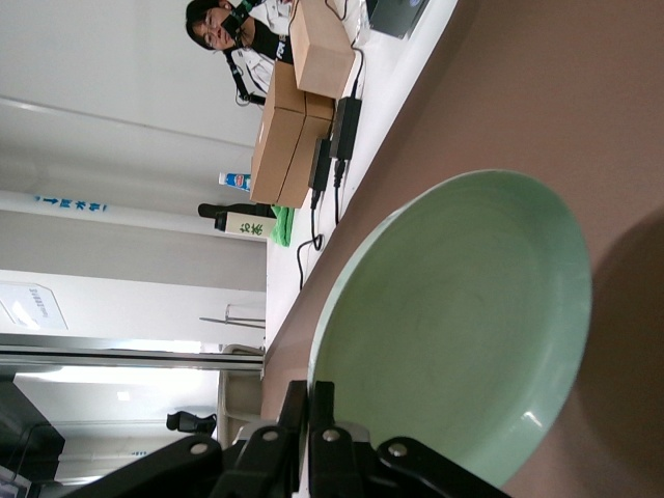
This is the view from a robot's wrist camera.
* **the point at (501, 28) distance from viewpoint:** 14 inches
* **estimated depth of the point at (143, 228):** 96 inches
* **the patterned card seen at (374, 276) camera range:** not in this picture
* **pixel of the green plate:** (458, 331)
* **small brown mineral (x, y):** no small brown mineral in view
